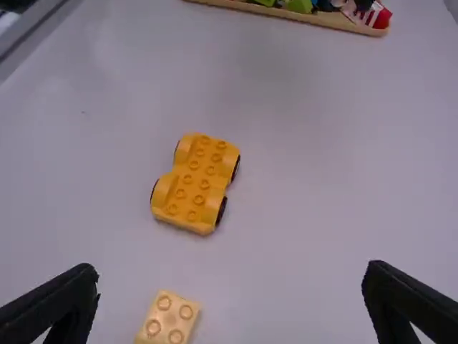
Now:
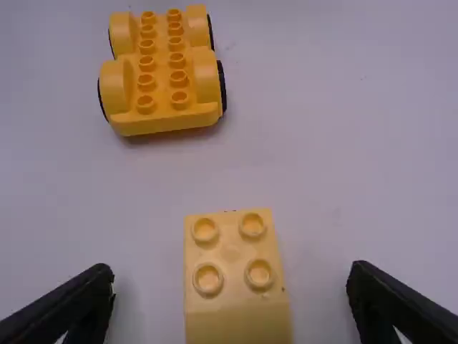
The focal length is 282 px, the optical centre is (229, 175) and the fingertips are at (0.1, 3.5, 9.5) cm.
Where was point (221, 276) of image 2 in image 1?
[159, 329]
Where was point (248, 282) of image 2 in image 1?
[169, 337]
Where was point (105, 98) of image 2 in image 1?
[154, 196]
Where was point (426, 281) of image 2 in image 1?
out of view
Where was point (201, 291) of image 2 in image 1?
[147, 332]
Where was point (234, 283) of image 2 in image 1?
[163, 335]
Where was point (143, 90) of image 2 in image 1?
[176, 198]
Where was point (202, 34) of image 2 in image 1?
[228, 171]
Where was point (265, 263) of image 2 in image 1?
[181, 333]
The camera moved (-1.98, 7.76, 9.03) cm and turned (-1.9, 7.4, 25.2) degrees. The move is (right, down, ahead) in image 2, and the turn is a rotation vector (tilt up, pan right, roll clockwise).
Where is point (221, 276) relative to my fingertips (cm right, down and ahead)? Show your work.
Match in image 1: (159, 329)
Lens distortion: small
Without the rotation = (159, 329) rotated by (1.9, -7.4, -25.2) degrees = (194, 344)
Shift in y = 344 − 276 = 68 px
Pixels from centre = 344 − 175 = 169 px
Depth = (focal length × move down − pixels from centre × move ahead) / shift = (282 × 7.76 − 169 × 9.03) / 68 = (2188.32 − 1526.07) / 68 = 662.25 / 68 = 9.7 cm
Right of the camera = (x − centre x) × depth / focal length = (221 − 229) × 9.7 / 282 = -0.3 cm
Down from the camera = (y − centre y) × depth / focal length = (276 − 175) × 9.7 / 282 = 3.5 cm
From the fingertips = (right, down, depth) − fingertips = (-0.3, 3.5, 9.7) − (0.1, 3.5, 9.5) = (-0.4, 0.0, 0.2) cm
Between the fingers? yes
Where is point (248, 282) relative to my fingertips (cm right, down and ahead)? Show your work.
Match in image 1: (169, 337)
Lens distortion: too large to triangulate
Depth by eye ≈ 8.7 cm
Right of the camera = (x − centre x) × depth / focal length = (248 − 229) × 8.7 / 282 = 0.6 cm
Down from the camera = (y − centre y) × depth / focal length = (282 − 175) × 8.7 / 282 = 3.3 cm
From the fingertips = (right, down, depth) − fingertips = (0.6, 3.3, 8.7) − (0.1, 3.5, 9.5) = (0.5, -0.2, -0.8) cm
Between the fingers? yes
